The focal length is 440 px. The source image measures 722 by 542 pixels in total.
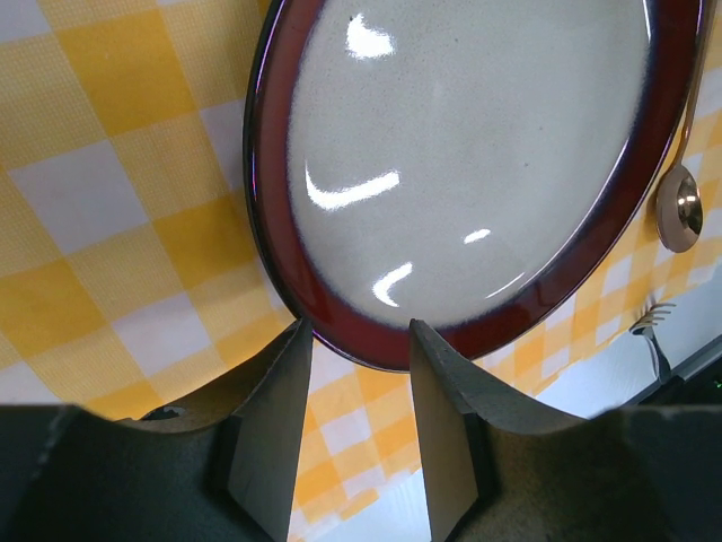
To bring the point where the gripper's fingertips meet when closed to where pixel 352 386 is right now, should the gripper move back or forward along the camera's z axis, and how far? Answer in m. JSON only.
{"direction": "forward", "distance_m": 0.066}

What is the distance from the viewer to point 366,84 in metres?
0.139

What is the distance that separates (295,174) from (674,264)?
0.304 meters

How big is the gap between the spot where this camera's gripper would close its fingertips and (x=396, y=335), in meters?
0.051

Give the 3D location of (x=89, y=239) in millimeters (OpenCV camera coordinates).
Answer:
(-80, -11, 128)

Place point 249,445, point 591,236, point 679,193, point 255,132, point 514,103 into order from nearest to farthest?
point 249,445
point 255,132
point 514,103
point 591,236
point 679,193

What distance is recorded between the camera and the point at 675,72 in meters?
0.191

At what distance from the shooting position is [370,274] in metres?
0.178

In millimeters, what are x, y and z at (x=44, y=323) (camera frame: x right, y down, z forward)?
(-97, 14, 132)

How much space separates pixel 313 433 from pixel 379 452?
53 millimetres

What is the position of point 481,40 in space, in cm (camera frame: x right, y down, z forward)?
(4.0, -8.1, 15.0)

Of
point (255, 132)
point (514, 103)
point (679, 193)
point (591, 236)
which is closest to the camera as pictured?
point (255, 132)

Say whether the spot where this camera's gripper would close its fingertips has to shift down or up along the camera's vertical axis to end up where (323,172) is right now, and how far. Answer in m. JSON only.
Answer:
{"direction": "up", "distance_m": 0.052}

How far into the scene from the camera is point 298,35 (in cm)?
11.8

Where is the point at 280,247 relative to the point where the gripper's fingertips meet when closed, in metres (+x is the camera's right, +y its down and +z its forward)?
(-0.025, -0.027, -0.007)

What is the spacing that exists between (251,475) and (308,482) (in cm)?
17.6

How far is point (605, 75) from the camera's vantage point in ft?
0.605

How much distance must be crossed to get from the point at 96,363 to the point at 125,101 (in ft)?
0.278

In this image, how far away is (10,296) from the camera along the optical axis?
0.125 meters

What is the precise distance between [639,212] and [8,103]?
0.296 m

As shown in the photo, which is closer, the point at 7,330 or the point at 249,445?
the point at 249,445

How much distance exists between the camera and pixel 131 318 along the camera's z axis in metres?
0.145

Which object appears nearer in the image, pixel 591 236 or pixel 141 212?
pixel 141 212

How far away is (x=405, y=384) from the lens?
0.234m

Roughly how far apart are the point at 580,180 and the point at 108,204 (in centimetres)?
19.7

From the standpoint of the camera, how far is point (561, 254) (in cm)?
22.9

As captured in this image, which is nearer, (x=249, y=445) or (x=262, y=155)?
(x=249, y=445)
